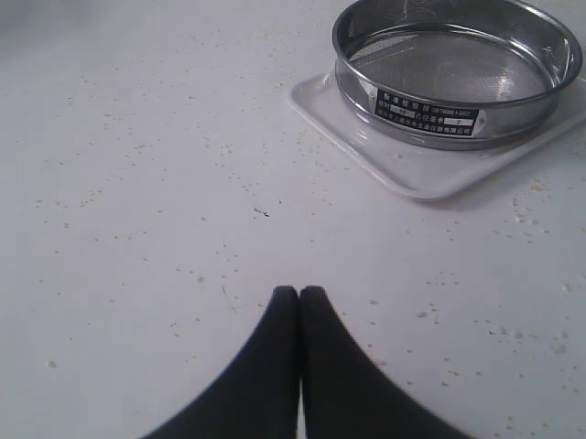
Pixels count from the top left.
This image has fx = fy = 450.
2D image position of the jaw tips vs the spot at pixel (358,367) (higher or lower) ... higher
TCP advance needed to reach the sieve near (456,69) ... 34.5 cm
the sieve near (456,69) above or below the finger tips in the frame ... above
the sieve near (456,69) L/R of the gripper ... right
